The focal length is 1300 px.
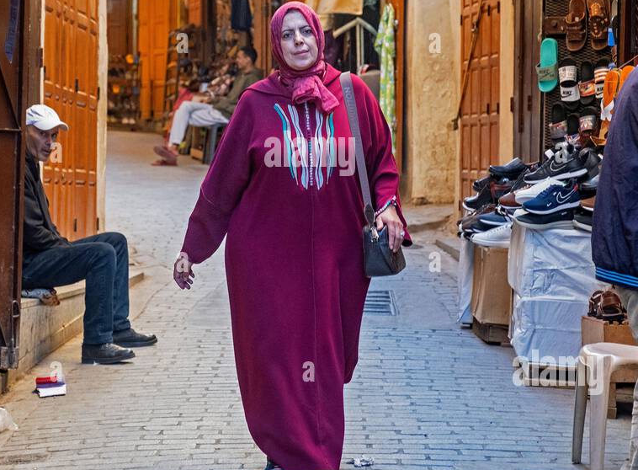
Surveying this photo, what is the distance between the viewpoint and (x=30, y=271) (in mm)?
8085

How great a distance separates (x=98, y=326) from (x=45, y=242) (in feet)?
2.06

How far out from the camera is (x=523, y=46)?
36.8 ft

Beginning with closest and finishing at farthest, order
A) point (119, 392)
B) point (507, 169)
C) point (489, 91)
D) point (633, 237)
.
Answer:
point (633, 237) → point (119, 392) → point (507, 169) → point (489, 91)

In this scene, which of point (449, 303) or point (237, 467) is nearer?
point (237, 467)

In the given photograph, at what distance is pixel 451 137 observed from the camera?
1545 cm

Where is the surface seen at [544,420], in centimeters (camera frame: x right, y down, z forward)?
(114, 93, 659)

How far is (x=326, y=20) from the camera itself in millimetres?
17961

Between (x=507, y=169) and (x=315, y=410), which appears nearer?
(x=315, y=410)

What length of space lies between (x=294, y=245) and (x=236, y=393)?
6.95 ft

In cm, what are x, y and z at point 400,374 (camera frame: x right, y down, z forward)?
(48, 82, 775)

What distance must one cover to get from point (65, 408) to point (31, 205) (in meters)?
1.65

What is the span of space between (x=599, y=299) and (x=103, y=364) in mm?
3147

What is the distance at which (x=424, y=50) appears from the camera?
15314mm

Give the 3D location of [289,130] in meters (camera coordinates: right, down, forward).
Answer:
(-0.12, -0.43, 5.35)

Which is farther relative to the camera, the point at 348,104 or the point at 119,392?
the point at 119,392

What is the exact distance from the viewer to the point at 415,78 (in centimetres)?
1539

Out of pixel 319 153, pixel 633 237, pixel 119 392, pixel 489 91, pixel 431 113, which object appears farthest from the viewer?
pixel 431 113

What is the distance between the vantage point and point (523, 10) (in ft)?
37.7

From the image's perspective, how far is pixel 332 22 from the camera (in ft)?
59.8

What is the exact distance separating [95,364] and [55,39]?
296cm

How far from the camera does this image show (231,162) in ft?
17.7

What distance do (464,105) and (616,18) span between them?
17.7ft
